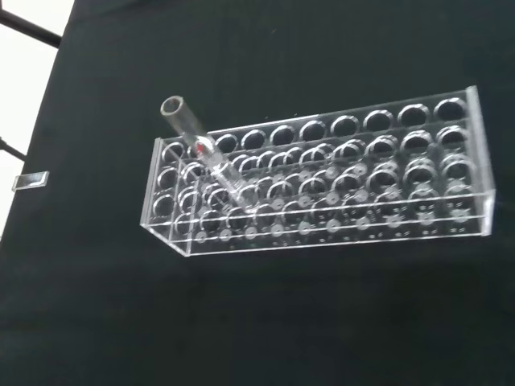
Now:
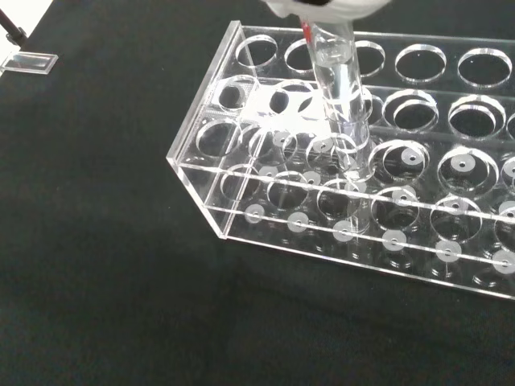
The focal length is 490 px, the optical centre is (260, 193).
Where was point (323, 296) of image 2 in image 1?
[247, 272]
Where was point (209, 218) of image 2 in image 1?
[175, 247]
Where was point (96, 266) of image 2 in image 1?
[118, 295]
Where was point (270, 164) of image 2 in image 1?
[201, 207]
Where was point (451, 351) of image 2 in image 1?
[315, 279]
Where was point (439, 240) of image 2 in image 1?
[299, 224]
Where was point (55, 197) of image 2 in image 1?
[79, 262]
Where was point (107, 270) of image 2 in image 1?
[125, 295]
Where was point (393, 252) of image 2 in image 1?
[277, 237]
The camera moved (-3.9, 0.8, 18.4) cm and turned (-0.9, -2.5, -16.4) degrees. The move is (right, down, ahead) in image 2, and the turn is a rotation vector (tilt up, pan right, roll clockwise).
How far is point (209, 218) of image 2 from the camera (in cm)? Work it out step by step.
Same point in image 1: (175, 247)
Lens distortion: small
Corrected for the turn = (175, 247) rotated by (0.9, 2.5, 16.4) degrees = (186, 216)
Shift in x = 186 - 209 = -23 px
Pixels from centre = 186 - 260 = -74 px
Depth = (focal length * move right - pixels from centre * move ahead) / shift = (490 * (-3.9) - (-74) * 18.4) / (-23) = (-1911 - (-1361.6)) / (-23) = -549.4 / (-23) = 23.9 cm
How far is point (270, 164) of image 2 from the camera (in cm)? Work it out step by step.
Same point in image 1: (201, 207)
Lens distortion: small
Corrected for the turn = (201, 207) rotated by (0.9, 2.5, 16.4) degrees = (222, 185)
Shift in x = 222 - 270 = -48 px
Pixels from centre = 222 - 260 = -38 px
Depth = (focal length * move right - pixels from centre * move ahead) / shift = (490 * (-3.9) - (-38) * 18.4) / (-48) = (-1911 - (-699.2)) / (-48) = -1211.8 / (-48) = 25.2 cm
